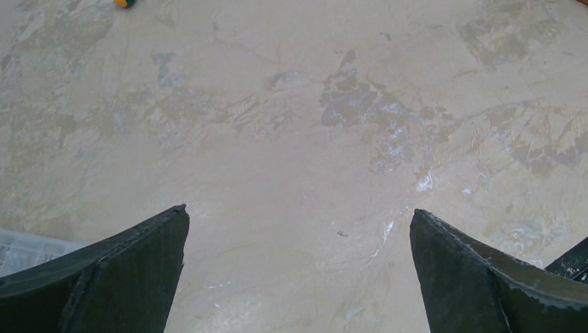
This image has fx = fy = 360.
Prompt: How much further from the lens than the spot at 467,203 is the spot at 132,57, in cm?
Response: 9.4 cm

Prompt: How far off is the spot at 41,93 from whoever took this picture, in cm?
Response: 47.8 cm

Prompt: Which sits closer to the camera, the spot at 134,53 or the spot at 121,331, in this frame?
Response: The spot at 121,331

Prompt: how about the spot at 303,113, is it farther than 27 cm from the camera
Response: Yes

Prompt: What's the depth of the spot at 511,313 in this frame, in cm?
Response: 7.0 cm

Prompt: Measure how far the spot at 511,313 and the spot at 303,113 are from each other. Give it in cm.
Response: 38.7 cm

